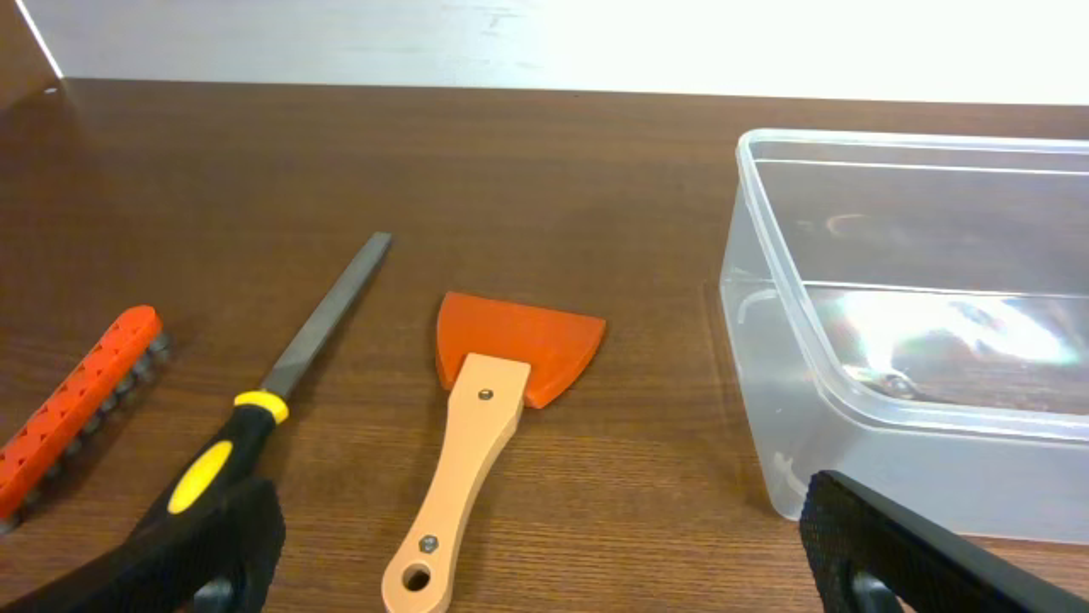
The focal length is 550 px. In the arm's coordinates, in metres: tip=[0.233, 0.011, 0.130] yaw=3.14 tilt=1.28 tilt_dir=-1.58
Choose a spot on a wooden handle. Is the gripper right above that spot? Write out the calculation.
Wooden handle: pixel (485, 428)
Going straight down, the gripper lands: below the picture
Gap right in the picture ≈ -0.026 m
Gap up in the picture ≈ 0.102 m
Picture right, in the arm's axes = (cos(yaw), sin(yaw)) = (cos(3.14), sin(3.14)) = (-1.000, 0.002)
Picture up, in the arm's axes = (-sin(yaw), cos(yaw)) = (-0.002, -1.000)
Move = gap right × picture right + gap up × picture up = -0.026 × (-1.000, 0.002) + 0.102 × (-0.002, -1.000) = (0.026, -0.102) m
New position = tip + move = (0.233, 0.011) + (0.026, -0.102) = (0.259, -0.091) m
Length of the move = √(0.026² + (-0.102)²) = 0.105 m
Lined up (within 0.02 m)? 0.105 ≥ 0.02, so no
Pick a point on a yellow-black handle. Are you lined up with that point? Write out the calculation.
Yellow-black handle: pixel (276, 406)
Going straight down, the gripper lands: below the picture
Gap right in the picture ≈ -0.127 m
Gap up in the picture ≈ 0.114 m
Picture right, in the arm's axes = (cos(yaw), sin(yaw)) = (cos(3.14), sin(3.14)) = (-1.000, 0.002)
Picture up, in the arm's axes = (-sin(yaw), cos(yaw)) = (-0.002, -1.000)
Move = gap right × picture right + gap up × picture up = -0.127 × (-1.000, 0.002) + 0.114 × (-0.002, -1.000) = (0.127, -0.114) m
New position = tip + move = (0.233, 0.011) + (0.127, -0.114) = (0.360, -0.103) m
Length of the move = √(0.127² + (-0.114)²) = 0.171 m
Lined up (within 0.02 m)? 0.171 ≥ 0.02, so no
